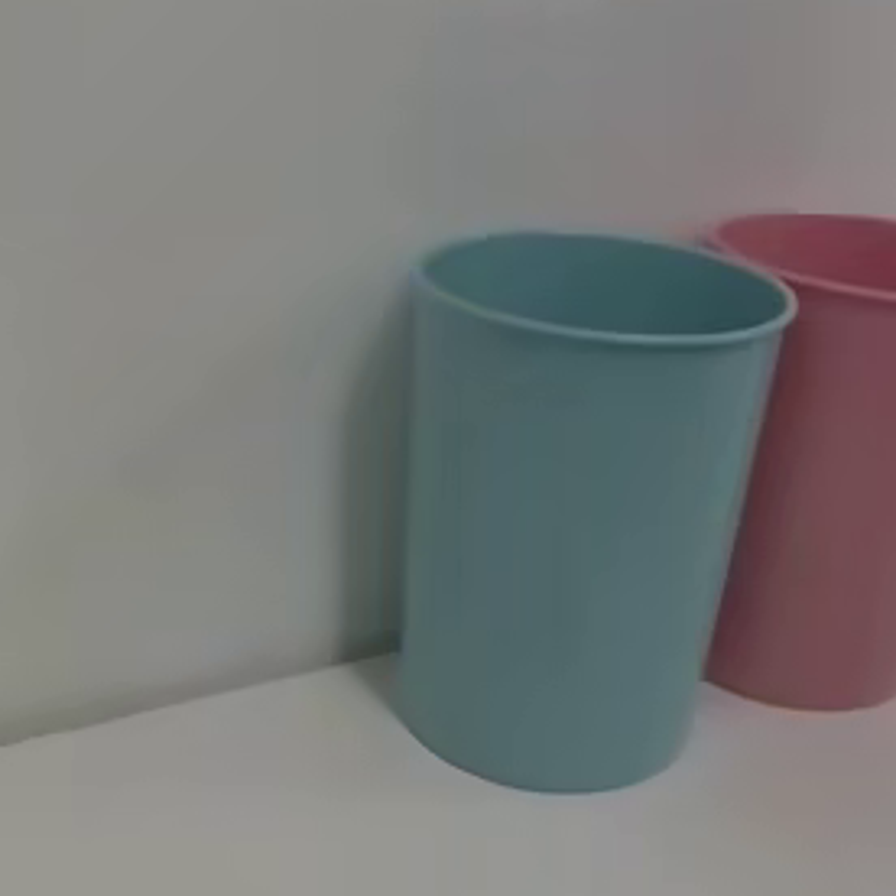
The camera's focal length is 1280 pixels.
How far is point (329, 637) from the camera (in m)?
0.672
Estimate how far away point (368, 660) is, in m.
0.687
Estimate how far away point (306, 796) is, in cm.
58.6
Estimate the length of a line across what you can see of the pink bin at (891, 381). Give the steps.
Actual size ≈ 25.8 cm
Edges: (878, 222), (878, 702)
Apparent size = 702 - 222 = 480 px
